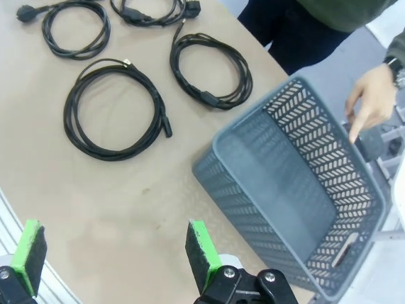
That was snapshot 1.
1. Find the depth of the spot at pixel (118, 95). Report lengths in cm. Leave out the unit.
41.3
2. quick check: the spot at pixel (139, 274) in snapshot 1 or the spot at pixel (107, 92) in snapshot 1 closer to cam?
spot at pixel (139, 274) in snapshot 1
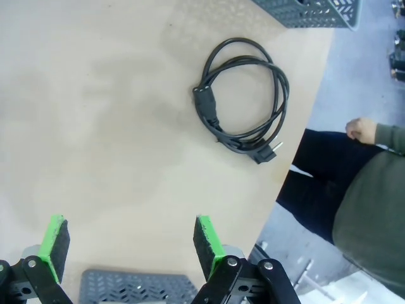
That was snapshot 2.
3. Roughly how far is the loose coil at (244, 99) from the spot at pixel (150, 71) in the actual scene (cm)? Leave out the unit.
14.6
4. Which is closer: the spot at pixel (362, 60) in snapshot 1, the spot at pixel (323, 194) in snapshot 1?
spot at pixel (323, 194) in snapshot 1
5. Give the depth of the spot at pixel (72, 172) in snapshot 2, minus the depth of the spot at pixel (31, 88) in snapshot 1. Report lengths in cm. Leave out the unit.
-10.7
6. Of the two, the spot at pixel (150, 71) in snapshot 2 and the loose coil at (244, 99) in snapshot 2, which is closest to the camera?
spot at pixel (150, 71) in snapshot 2
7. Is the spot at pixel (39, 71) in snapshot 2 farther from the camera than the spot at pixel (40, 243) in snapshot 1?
Yes
